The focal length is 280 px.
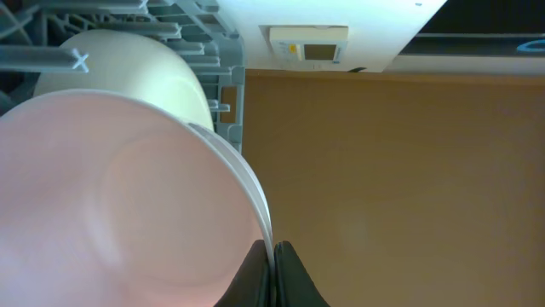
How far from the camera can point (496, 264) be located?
614 mm

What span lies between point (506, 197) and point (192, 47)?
28.48 inches

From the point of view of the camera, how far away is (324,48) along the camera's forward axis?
0.458 meters

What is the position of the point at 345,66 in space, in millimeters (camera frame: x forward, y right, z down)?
(599, 163, -188)

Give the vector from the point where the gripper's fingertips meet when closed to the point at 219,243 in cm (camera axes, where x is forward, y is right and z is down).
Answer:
(4.2, -2.5, 1.0)

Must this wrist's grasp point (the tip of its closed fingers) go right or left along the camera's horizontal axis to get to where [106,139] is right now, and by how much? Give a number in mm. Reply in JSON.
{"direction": "left", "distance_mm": 73}

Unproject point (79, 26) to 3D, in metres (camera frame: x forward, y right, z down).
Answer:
(0.228, -0.159, -0.106)

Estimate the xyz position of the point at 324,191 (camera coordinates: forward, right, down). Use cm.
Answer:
(66.4, 13.1, 9.3)

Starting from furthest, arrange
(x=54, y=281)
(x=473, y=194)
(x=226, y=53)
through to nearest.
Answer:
1. (x=473, y=194)
2. (x=226, y=53)
3. (x=54, y=281)

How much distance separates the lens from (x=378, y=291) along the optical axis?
644mm

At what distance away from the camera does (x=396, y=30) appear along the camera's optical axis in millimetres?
416

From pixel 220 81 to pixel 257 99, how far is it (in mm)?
242

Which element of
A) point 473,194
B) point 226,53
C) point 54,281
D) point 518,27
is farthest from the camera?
point 473,194

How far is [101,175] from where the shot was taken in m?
0.135

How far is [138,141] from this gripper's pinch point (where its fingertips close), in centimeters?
7.9

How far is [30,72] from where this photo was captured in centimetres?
19.1

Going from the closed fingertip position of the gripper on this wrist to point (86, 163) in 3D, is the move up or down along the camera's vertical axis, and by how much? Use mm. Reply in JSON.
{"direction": "up", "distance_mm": 30}

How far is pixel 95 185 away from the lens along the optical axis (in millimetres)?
137

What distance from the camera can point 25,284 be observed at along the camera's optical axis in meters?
0.124

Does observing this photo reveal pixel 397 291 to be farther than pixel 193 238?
Yes

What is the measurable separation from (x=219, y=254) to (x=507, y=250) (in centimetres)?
74.7

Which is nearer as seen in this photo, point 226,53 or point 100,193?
point 100,193

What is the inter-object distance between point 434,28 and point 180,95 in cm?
59.8

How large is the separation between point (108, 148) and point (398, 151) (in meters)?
0.638

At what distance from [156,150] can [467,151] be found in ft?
2.321

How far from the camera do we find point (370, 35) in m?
0.437

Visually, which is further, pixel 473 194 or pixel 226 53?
pixel 473 194
